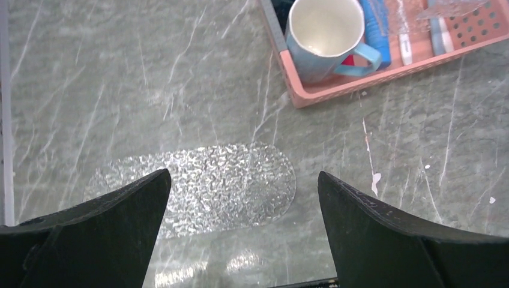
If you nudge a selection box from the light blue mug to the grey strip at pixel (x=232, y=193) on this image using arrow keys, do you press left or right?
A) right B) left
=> B)
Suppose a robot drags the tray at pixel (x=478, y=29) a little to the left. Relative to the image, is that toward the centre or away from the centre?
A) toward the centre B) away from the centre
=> A)
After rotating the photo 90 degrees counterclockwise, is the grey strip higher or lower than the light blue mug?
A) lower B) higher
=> A)
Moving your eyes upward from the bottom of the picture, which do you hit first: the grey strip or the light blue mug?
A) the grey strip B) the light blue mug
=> A)
